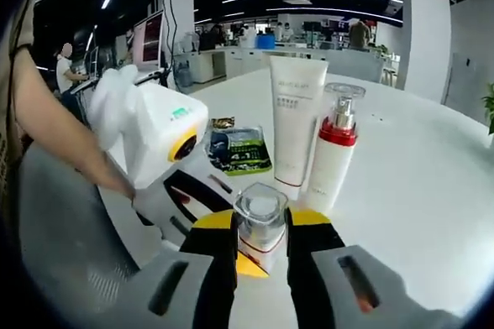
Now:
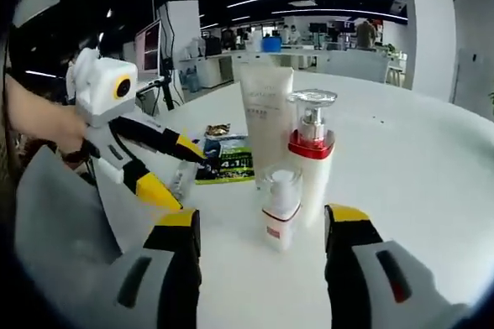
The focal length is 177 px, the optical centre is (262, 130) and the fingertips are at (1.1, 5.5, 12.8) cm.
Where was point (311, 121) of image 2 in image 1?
[342, 111]
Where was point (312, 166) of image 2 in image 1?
[339, 153]
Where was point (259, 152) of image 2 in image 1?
[284, 141]
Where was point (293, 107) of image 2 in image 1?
[326, 97]
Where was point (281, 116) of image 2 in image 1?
[312, 105]
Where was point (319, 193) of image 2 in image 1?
[341, 179]
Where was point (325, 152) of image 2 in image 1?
[353, 139]
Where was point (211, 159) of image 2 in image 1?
[219, 152]
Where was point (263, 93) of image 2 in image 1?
[295, 83]
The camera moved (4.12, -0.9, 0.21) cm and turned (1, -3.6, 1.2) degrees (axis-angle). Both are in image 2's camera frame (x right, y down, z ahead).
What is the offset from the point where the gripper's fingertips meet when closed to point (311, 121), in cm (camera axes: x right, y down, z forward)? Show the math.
In image 1: (342, 111)
Lens distortion: too large to triangulate
Depth ≈ 13.9 cm
Right of the camera ≈ 4.0 cm
Down from the camera ≈ -0.8 cm
Offset = (right, down, depth) − fingertips = (4.0, -0.8, 13.9) − (1.1, 5.5, 12.8) = (2.9, -6.3, 1.1) cm
Between the fingers? no
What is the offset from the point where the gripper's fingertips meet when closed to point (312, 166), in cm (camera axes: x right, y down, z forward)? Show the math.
In image 1: (339, 153)
Lens distortion: too large to triangulate
Depth ≈ 14.6 cm
Right of the camera ≈ 4.3 cm
Down from the camera ≈ 3.1 cm
Offset = (right, down, depth) − fingertips = (4.3, 3.1, 14.6) − (1.1, 5.5, 12.8) = (3.2, -2.4, 1.8) cm
Between the fingers? no
